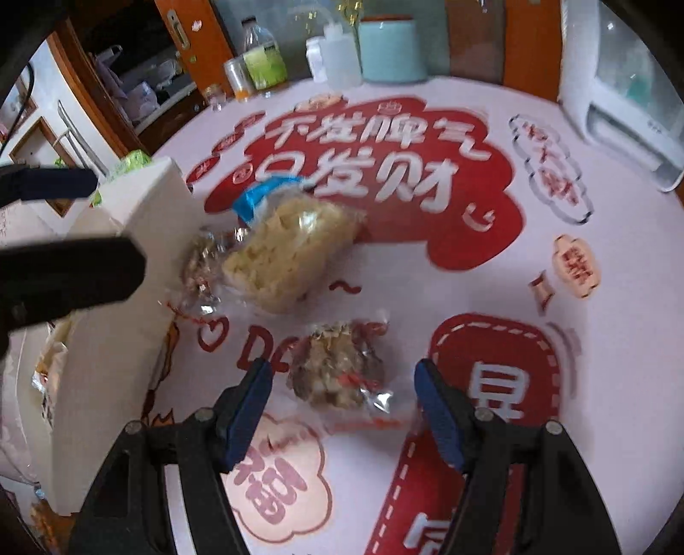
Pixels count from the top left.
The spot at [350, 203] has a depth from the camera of 20.9 centimeters.
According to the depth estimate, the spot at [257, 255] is 16.3 centimeters from the camera.
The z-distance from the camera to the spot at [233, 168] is 28.2 centimeters.
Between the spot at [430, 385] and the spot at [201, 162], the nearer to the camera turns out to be the spot at [430, 385].
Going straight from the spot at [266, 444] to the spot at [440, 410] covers 10.9 centimeters.
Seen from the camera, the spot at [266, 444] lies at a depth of 13.5 centimeters.
